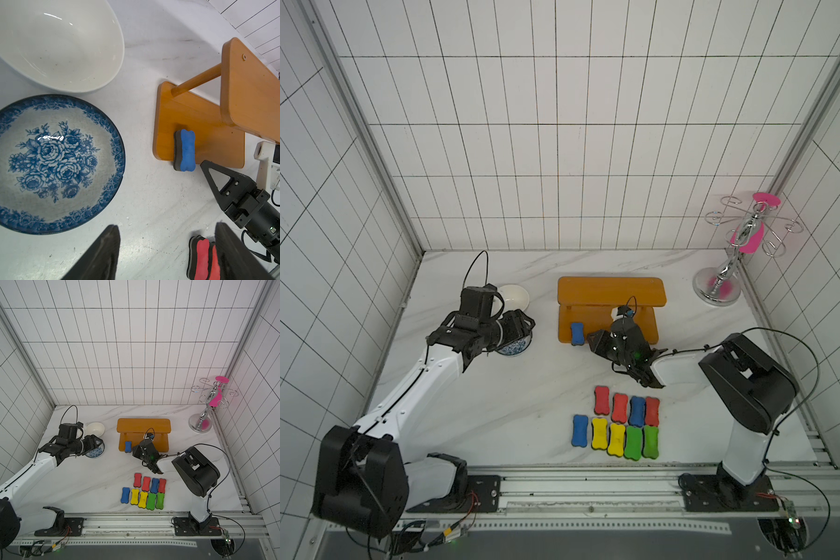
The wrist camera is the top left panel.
What distance is the white bowl seen at (x=47, y=44) from the robot's fingertips in mm?
Answer: 231
Looking at the image, does the blue-patterned bowl seen at (x=44, y=165) sit to the right of the end effector?
Answer: No.
What depth does the camera see the blue-patterned bowl seen at (x=44, y=165) at in mm?
Answer: 175
